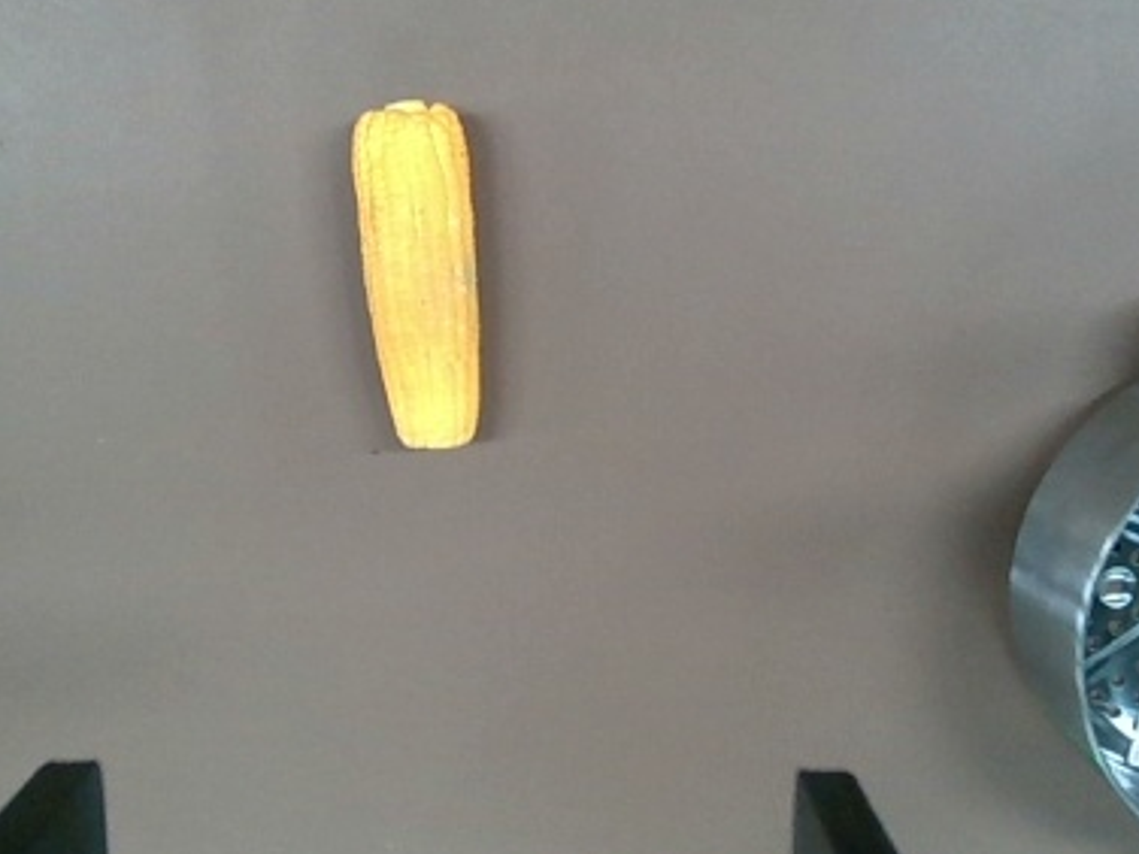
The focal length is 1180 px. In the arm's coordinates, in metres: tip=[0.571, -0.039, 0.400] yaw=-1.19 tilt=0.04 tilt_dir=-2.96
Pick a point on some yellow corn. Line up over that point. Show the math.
Yellow corn: pixel (413, 152)
Where the gripper would land: (513, 367)
Gap right in the picture: about -0.040 m
Gap up in the picture: about 0.100 m
Picture right, in the arm's axes = (cos(yaw), sin(yaw)) = (cos(-1.19), sin(-1.19)) = (0.372, -0.928)
Picture up, in the arm's axes = (-sin(yaw), cos(yaw)) = (0.928, 0.372)
Move = gap right * picture right + gap up * picture up = -0.040 * (0.372, -0.928) + 0.100 * (0.928, 0.372) = (0.078, 0.074) m
New position = tip + move = (0.571, -0.039) + (0.078, 0.074) = (0.649, 0.035) m
Distance to move = sqrt(0.078^2 + 0.074^2) = 0.108 m
Lined up to begin with (within 0.02 m)? 0.108 >= 0.02, so no
